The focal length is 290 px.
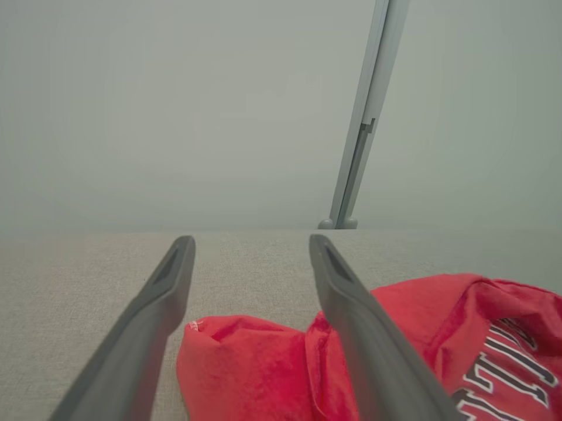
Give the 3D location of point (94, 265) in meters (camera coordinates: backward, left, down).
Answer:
(-0.315, 0.214, 0.064)

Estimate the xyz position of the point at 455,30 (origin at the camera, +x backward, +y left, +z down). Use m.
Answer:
(-0.632, -0.380, -0.393)

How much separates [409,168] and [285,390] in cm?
72.8

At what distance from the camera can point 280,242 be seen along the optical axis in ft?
1.327

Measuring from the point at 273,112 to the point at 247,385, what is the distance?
1.802ft

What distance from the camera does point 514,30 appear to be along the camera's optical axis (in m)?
0.654

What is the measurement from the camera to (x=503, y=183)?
0.855 metres

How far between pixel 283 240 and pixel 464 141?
62.8 cm

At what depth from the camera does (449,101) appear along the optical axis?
0.708m

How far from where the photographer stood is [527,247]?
486 millimetres

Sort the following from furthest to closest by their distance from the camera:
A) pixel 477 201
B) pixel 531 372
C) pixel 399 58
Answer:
1. pixel 477 201
2. pixel 399 58
3. pixel 531 372

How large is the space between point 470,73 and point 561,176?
49.6 cm

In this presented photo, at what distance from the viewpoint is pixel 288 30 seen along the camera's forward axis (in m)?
0.551

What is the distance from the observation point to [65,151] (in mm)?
534

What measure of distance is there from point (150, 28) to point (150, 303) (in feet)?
1.891

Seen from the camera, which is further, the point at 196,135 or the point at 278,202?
the point at 278,202

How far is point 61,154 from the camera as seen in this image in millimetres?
534

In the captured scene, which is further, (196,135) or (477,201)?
(477,201)

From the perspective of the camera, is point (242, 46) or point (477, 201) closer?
point (242, 46)

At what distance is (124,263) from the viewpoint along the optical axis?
1.059 ft

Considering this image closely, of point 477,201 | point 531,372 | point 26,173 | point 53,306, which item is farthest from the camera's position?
point 477,201

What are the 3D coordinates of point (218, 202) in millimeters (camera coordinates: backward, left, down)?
(-677, 149, -19)

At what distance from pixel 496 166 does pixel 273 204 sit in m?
0.629
